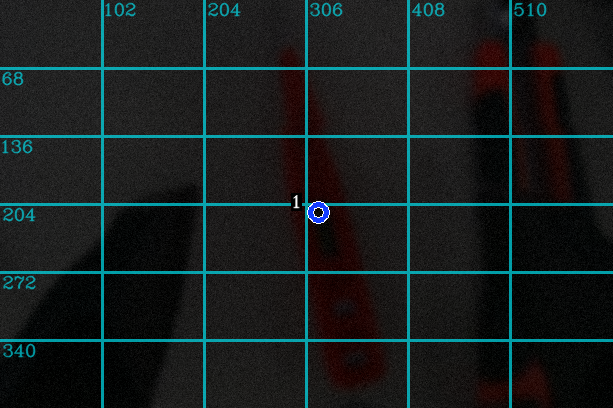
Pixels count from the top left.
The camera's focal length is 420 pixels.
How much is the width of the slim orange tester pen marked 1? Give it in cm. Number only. 1.7
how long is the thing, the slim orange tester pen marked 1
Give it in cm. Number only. 10.9
